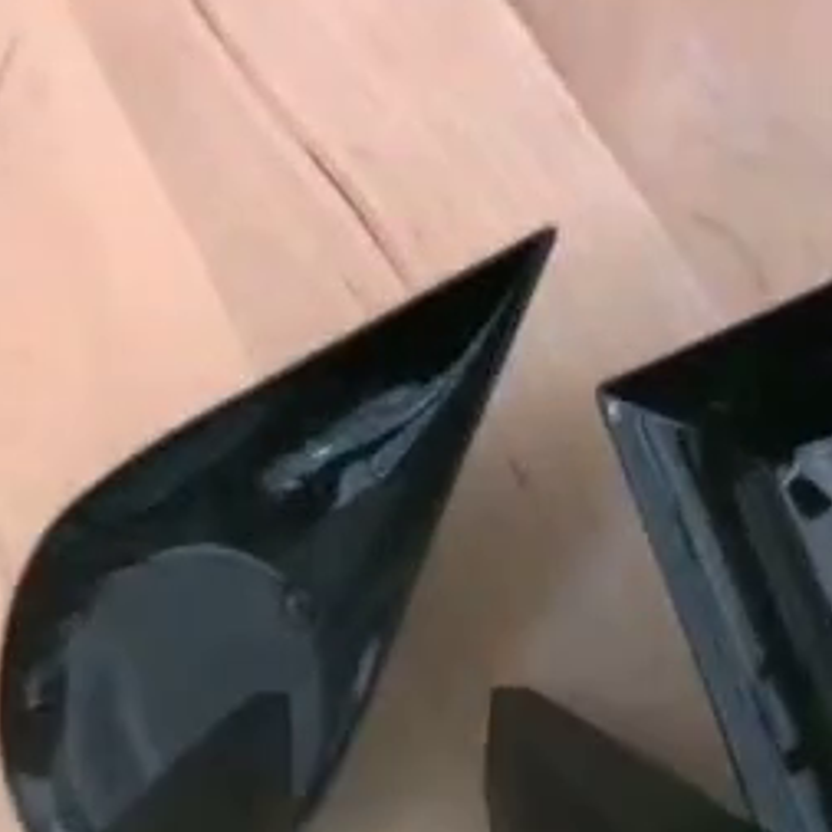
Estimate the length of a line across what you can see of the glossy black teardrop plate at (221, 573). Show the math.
Real span ~ 3.4 cm
Opposite edges: (116, 472), (409, 590)
Apparent span = sqrt((409 - 116)**2 + (590 - 472)**2) = 316 px
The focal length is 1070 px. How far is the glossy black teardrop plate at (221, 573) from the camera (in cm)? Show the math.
Depth = focal length * real span / apparent span = 1070 * 3.4 / 316 = 11.5 cm
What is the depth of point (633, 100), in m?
0.10
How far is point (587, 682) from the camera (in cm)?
10.7
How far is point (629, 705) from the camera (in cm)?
10.4
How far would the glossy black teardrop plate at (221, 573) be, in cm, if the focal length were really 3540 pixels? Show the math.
Depth = focal length * real span / apparent span = 3540 * 3.4 / 316 = 38.1 cm
